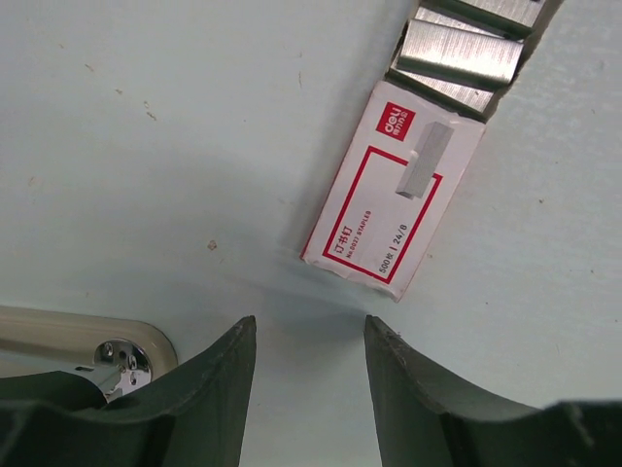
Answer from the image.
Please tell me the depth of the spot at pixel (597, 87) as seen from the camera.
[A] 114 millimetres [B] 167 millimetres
[A] 114 millimetres
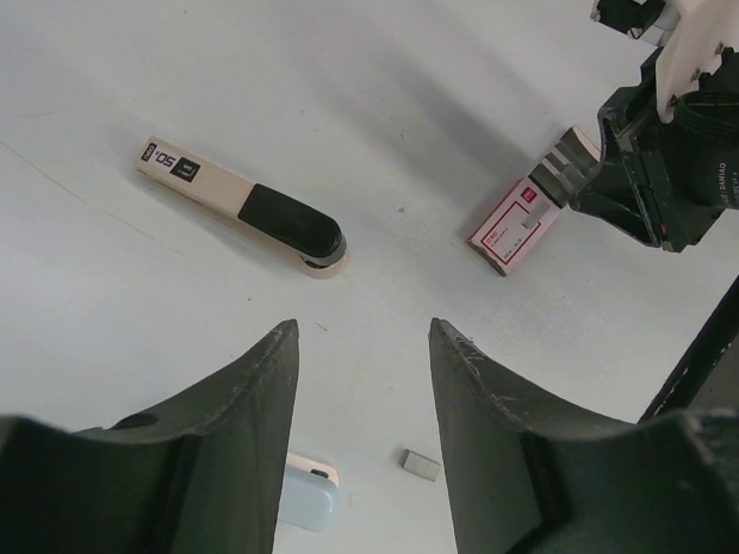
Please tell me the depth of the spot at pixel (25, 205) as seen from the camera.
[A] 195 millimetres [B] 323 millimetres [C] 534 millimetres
[B] 323 millimetres
